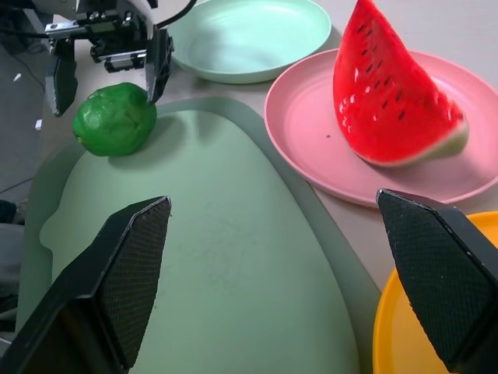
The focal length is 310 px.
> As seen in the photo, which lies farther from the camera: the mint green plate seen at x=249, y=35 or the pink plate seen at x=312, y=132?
mint green plate
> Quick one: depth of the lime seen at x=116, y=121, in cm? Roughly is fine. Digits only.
24
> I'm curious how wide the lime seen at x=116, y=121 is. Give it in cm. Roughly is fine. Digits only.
7
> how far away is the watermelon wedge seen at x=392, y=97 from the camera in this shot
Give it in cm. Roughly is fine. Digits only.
21
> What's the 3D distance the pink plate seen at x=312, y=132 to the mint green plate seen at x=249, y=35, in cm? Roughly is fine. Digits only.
19
